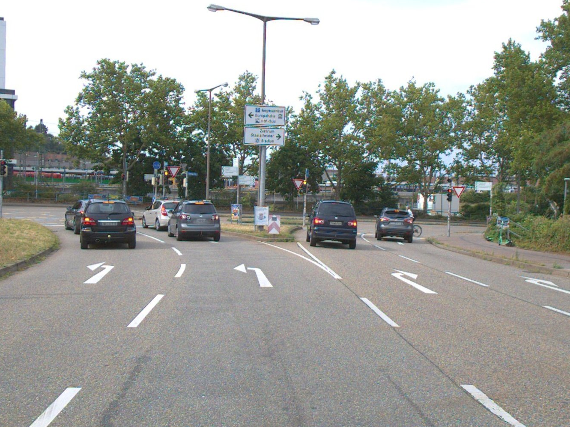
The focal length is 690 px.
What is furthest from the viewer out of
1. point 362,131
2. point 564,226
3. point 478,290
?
point 362,131

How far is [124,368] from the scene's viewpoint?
20.6ft

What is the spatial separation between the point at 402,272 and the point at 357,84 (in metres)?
60.3

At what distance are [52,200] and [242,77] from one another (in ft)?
72.3

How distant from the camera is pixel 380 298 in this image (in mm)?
11857

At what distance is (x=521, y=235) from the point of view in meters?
32.5

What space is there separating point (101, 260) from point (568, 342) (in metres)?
12.1

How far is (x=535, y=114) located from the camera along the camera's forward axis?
5846 centimetres

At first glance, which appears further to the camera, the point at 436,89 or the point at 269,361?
the point at 436,89

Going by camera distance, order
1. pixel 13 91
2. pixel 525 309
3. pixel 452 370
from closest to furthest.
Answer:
pixel 452 370
pixel 525 309
pixel 13 91

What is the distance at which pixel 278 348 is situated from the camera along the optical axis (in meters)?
7.35

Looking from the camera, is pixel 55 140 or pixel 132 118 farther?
pixel 132 118

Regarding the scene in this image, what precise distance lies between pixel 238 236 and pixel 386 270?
13.3 m

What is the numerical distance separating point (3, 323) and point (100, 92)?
55.7 metres

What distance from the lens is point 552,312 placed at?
11104mm

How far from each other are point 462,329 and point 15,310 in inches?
239

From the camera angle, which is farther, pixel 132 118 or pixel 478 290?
pixel 132 118

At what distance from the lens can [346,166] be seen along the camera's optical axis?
79375 millimetres

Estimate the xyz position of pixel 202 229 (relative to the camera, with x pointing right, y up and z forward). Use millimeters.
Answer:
(-3244, -587, 27043)

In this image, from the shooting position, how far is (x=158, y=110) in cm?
6286

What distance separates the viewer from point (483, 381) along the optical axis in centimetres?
636

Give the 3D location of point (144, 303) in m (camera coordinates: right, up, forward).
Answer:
(-2.09, -1.29, 10.28)

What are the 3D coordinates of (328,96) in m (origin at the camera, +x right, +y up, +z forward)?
(4.66, 11.97, 73.86)
